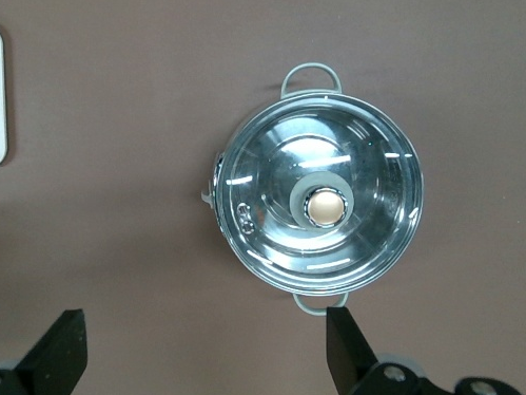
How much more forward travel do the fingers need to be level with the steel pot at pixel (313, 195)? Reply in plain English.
Still 11 in.
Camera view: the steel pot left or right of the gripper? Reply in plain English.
Going by the photo, right.
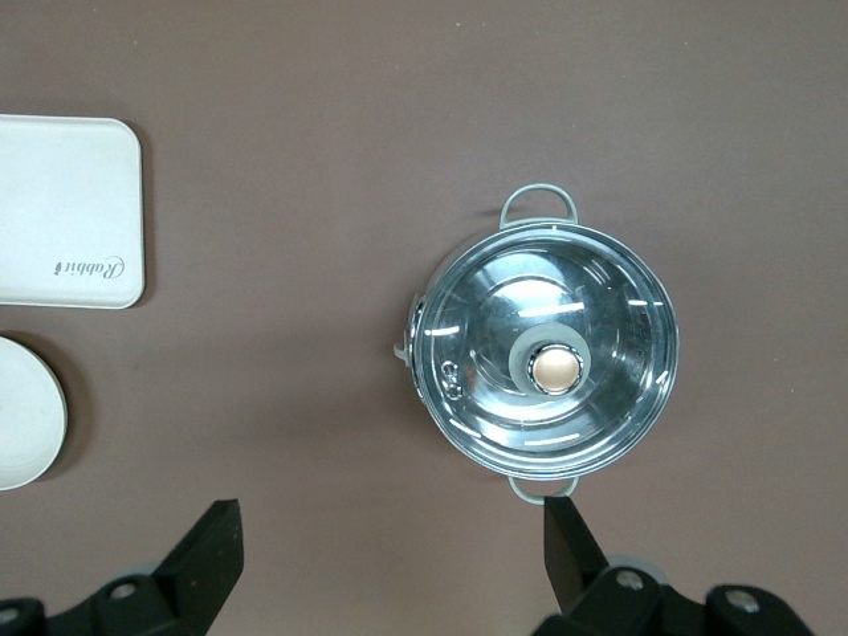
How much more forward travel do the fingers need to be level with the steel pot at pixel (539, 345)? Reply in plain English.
Still 11 in.
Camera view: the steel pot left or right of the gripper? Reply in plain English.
Going by the photo, right.
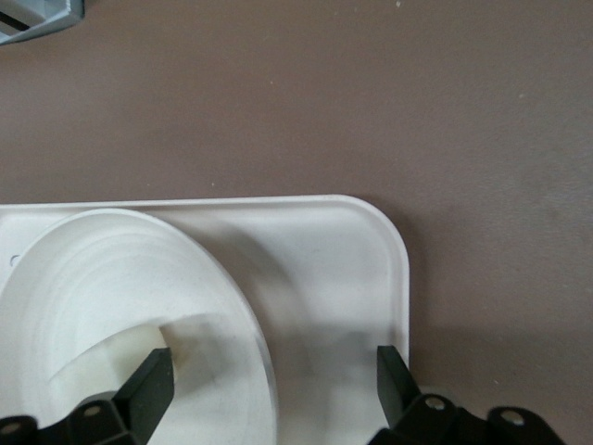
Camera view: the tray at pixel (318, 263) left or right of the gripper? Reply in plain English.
Going by the photo, right.
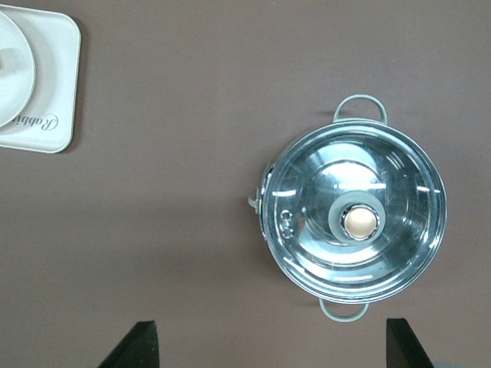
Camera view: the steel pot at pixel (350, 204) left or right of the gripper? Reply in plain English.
Going by the photo, right.
